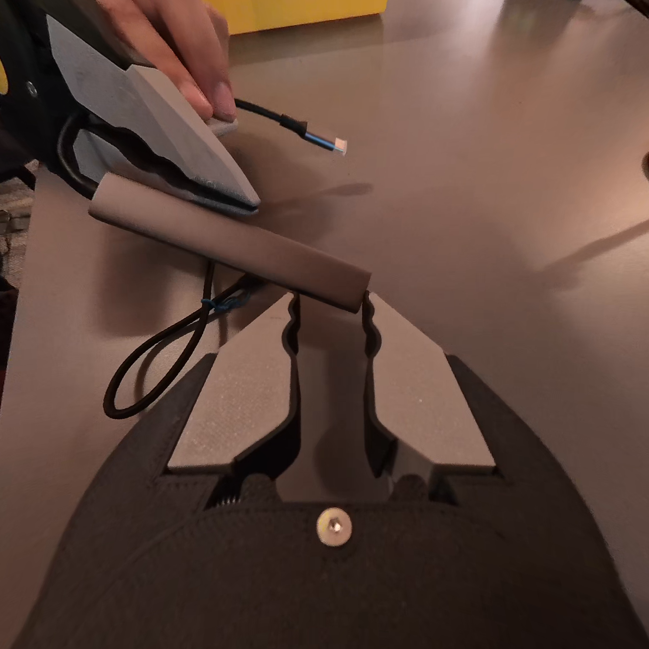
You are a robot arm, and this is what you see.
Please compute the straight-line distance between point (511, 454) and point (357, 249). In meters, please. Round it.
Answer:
0.16 metres.
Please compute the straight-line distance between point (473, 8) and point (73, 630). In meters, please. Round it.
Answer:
0.50 metres.
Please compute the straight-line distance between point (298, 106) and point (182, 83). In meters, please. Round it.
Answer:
0.15 metres.
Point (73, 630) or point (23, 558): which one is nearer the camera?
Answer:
Point (73, 630).
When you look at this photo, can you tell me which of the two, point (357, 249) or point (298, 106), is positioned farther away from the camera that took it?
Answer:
Point (298, 106).
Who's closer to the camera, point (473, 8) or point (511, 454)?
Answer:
Point (511, 454).
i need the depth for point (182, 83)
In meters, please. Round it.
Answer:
0.14 metres.
